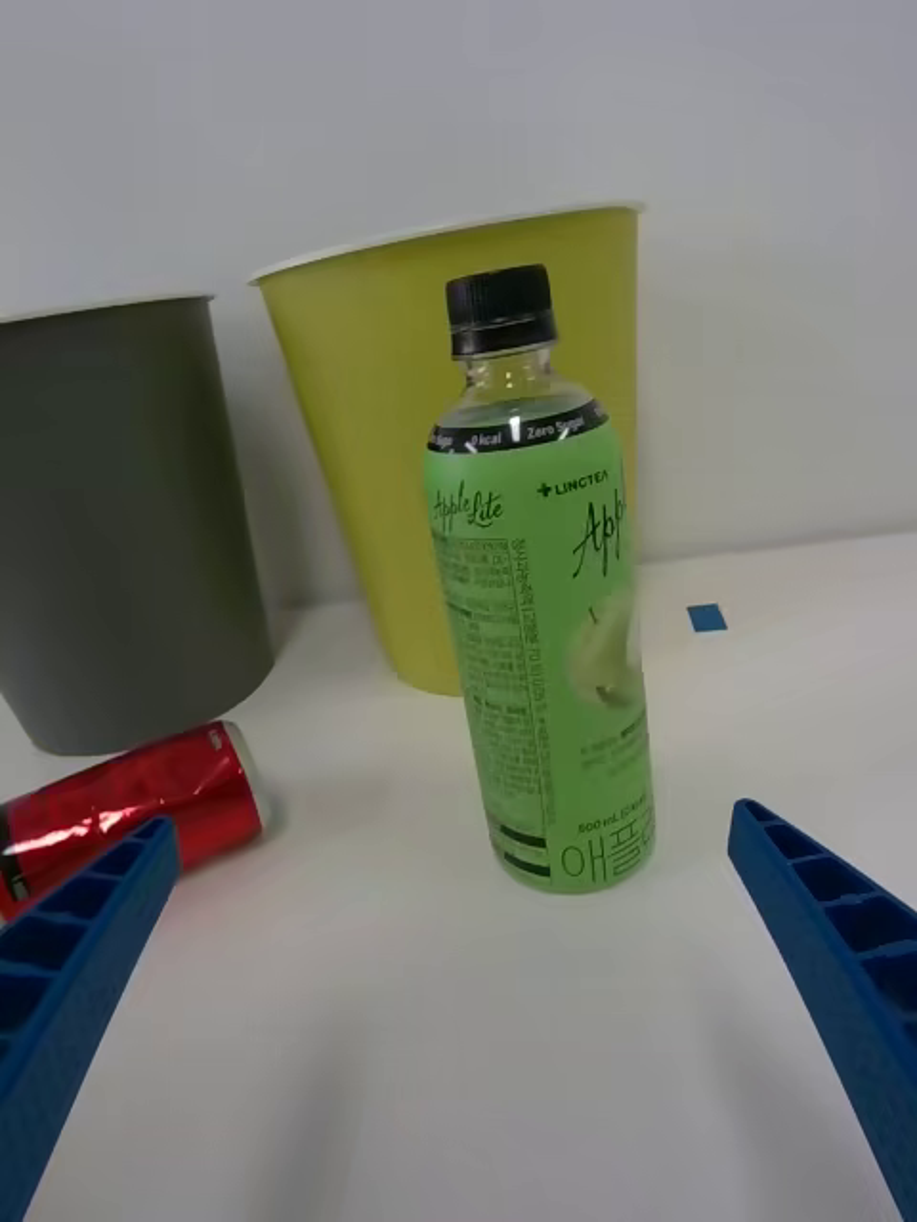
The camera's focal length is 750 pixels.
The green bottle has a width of 6 cm.
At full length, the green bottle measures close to 20 cm.
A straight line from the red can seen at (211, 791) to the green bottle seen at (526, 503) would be 18 cm long.
